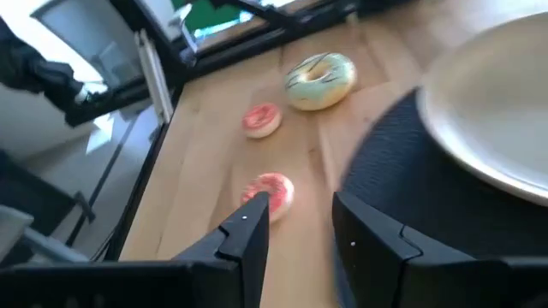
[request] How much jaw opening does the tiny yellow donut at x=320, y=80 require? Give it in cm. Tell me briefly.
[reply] About 8.0 cm.
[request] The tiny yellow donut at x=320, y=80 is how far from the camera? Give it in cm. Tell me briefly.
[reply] Estimated at 30.7 cm.
